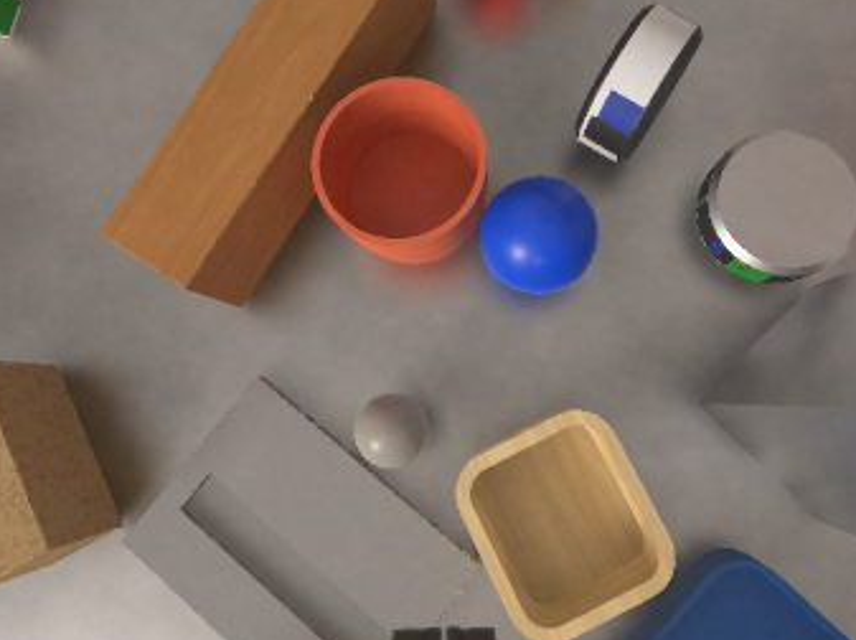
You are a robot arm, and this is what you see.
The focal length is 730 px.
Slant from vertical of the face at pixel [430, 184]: 90°
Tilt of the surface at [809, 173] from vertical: 90°
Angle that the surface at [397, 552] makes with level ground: 0°
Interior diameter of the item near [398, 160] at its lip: 3 inches
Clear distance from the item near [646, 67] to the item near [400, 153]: 2 inches
